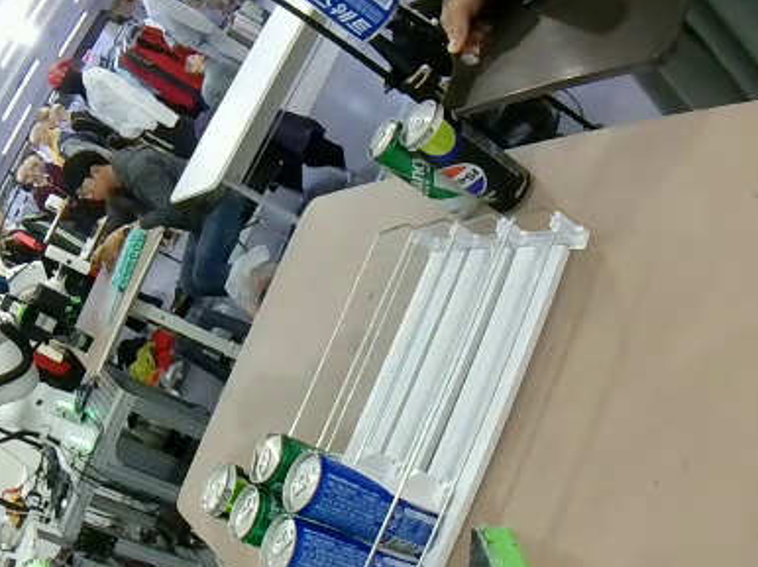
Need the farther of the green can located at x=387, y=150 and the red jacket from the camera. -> red jacket
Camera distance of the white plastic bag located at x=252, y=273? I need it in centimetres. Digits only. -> 242.7
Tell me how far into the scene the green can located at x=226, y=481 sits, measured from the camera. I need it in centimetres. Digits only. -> 67.4
